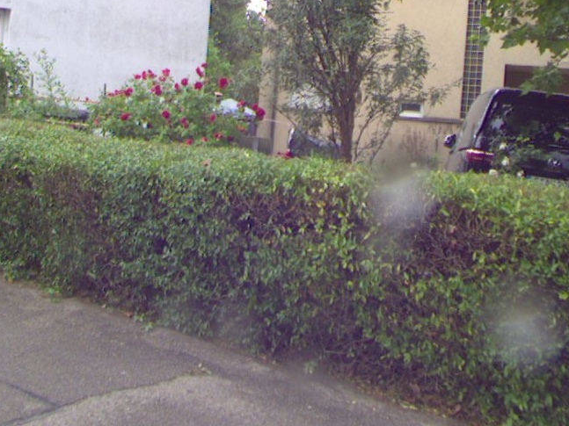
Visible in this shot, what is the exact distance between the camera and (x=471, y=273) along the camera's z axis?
4213mm

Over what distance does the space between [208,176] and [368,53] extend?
8.23ft

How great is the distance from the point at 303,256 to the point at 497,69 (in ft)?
75.0

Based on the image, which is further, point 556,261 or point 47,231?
point 47,231

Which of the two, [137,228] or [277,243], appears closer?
[277,243]

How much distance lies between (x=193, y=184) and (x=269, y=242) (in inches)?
24.2

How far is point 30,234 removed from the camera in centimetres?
646

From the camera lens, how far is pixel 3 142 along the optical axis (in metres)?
5.95

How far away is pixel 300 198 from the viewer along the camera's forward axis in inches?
183

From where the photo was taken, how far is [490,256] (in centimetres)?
410

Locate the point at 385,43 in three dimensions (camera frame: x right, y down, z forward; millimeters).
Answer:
(796, -1288, 6798)

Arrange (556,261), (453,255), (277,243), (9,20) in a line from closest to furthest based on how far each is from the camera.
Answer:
(556,261)
(453,255)
(277,243)
(9,20)

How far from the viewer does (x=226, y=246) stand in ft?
15.8

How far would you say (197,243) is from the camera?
5.03 meters

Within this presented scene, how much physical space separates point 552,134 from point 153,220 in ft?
19.9

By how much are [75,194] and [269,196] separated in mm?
1484

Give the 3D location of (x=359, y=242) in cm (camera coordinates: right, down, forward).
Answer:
(38, 14, 453)

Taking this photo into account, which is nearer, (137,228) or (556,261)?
(556,261)

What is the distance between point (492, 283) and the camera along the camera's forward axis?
4.08m

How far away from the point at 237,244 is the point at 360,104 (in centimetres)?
297

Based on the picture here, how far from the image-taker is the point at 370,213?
4335mm

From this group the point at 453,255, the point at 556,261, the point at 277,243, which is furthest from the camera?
the point at 277,243

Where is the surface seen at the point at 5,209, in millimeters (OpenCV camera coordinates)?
(-1917, -26, 5895)
